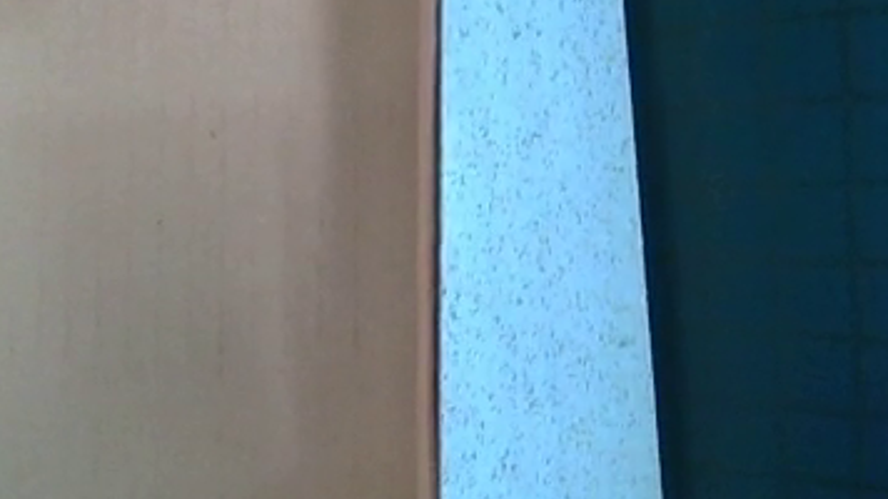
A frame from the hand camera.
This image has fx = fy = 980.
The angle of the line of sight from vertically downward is 60 degrees.
